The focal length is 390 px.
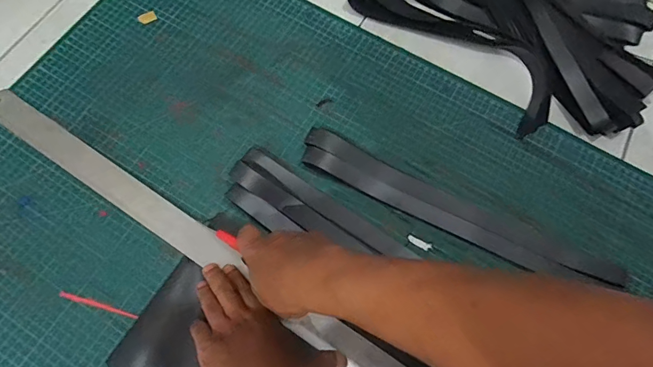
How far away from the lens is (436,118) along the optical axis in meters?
0.522

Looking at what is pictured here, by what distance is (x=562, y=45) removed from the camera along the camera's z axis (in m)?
0.519

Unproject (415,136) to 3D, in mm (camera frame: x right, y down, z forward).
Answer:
(117, -62, 514)

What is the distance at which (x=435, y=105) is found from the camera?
528mm

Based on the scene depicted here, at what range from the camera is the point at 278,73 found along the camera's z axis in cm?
53.8

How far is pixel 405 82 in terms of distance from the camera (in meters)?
0.537

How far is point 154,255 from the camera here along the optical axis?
45.4 centimetres

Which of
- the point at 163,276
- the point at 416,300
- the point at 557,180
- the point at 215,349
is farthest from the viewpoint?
the point at 557,180

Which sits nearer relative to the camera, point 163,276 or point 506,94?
point 163,276

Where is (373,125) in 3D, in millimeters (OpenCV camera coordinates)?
(62, -78, 518)

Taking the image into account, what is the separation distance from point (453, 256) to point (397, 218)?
80 millimetres

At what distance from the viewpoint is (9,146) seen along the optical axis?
0.488 metres

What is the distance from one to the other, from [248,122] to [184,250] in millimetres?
181

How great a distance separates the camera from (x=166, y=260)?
453 mm

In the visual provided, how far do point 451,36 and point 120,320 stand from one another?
1.838 feet

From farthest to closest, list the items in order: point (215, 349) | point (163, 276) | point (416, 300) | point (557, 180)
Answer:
1. point (557, 180)
2. point (163, 276)
3. point (215, 349)
4. point (416, 300)

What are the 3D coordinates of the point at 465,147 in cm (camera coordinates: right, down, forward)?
(18.1, -4.7, 50.9)

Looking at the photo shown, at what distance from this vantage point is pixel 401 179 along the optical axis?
0.488 m

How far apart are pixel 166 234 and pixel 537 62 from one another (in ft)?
1.747

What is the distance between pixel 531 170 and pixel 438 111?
0.141 metres

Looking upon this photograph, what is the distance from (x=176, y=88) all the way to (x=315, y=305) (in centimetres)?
37.6

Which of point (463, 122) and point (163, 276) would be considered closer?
point (163, 276)

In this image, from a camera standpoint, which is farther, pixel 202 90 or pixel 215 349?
pixel 202 90
